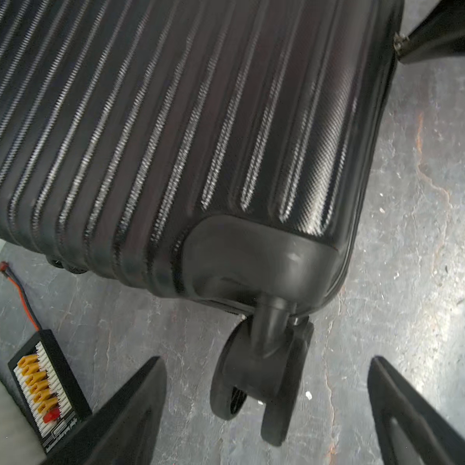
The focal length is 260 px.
**Question:** Checking alignment with the black wheel at pixel (226,396): does the arm go left or right?
**Answer:** left

**Question:** how far till the fingertips are even with the black wheel at pixel (226,396)
**Answer:** ~2.2 centimeters

